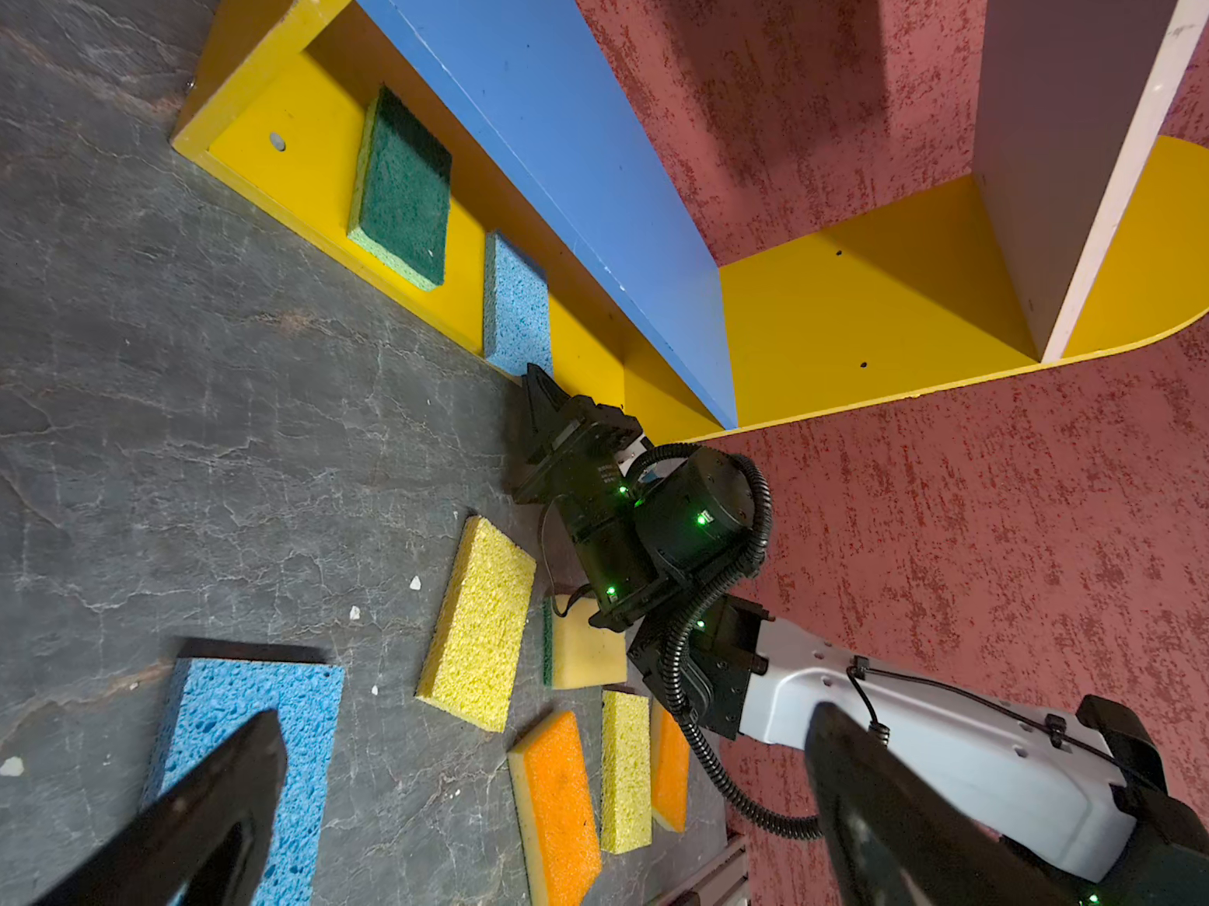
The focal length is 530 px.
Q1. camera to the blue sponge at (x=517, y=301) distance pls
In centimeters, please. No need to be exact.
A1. The depth is 47cm.

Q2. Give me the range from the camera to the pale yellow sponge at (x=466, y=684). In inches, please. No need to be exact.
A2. The pale yellow sponge at (x=466, y=684) sits about 14in away.

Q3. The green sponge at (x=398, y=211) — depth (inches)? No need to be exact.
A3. 14in, roughly.

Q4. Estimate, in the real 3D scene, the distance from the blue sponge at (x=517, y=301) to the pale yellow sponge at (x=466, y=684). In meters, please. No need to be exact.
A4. Roughly 0.29m in a straight line.

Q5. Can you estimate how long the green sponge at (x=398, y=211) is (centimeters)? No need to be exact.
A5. About 12cm.

